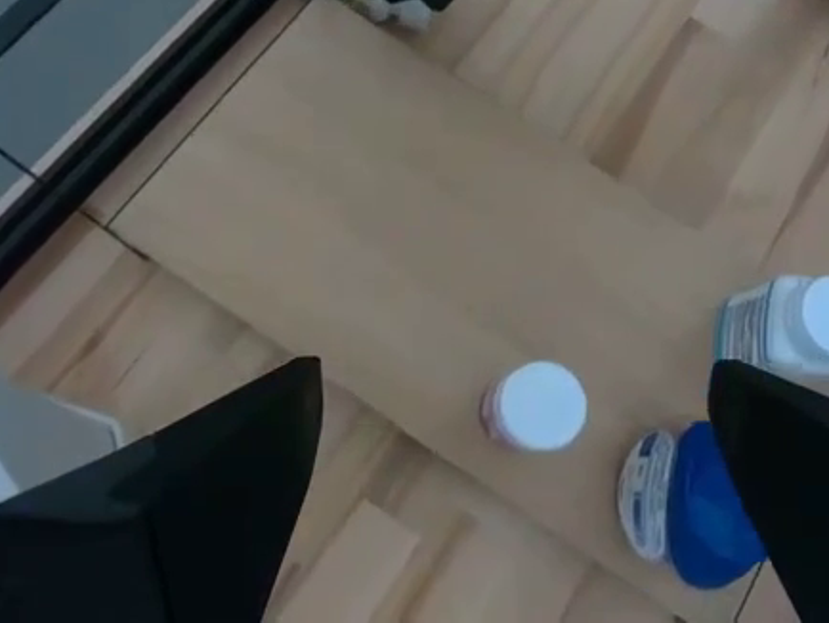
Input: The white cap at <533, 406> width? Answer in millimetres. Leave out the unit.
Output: 39
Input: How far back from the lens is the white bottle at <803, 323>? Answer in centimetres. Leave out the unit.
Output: 28.5
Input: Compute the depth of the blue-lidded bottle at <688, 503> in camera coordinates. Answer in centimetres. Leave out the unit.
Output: 25.5
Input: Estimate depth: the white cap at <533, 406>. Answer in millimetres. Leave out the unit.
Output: 266
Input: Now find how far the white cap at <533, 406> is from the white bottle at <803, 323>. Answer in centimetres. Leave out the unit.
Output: 13.3
